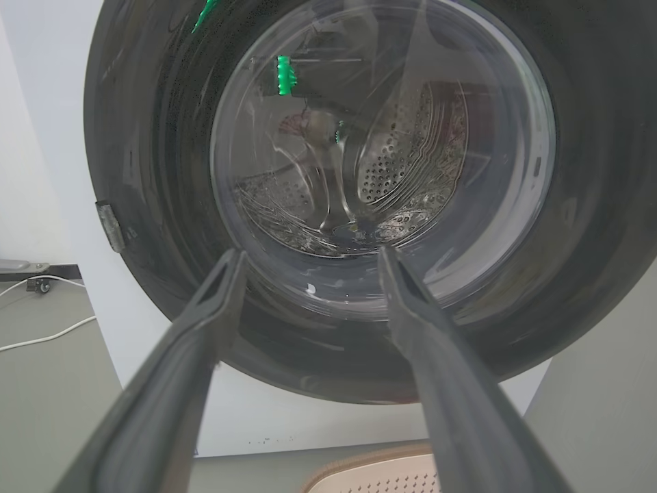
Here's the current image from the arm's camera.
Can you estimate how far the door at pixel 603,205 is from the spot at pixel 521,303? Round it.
13 centimetres

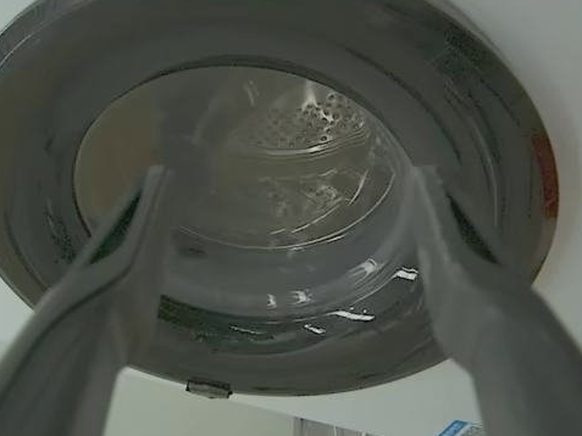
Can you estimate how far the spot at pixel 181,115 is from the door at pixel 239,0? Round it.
18 centimetres

